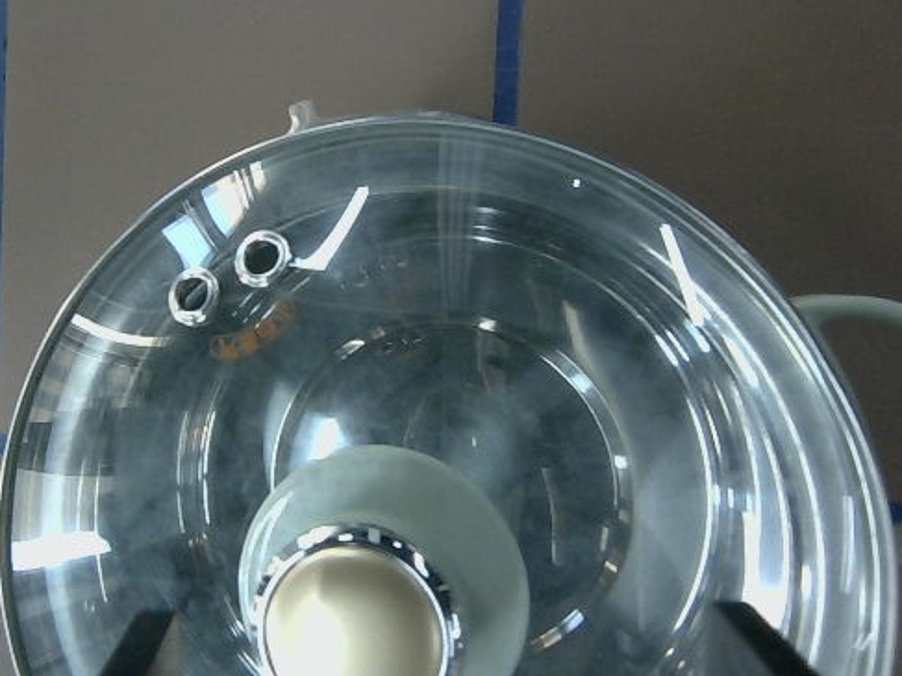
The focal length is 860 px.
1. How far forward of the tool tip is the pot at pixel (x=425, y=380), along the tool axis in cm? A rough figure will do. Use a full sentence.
The gripper's remaining advance to be level with the pot is 16cm.
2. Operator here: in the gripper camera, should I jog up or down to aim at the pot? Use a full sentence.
For the fingers to point right at the pot, the wrist-cam view says move up.
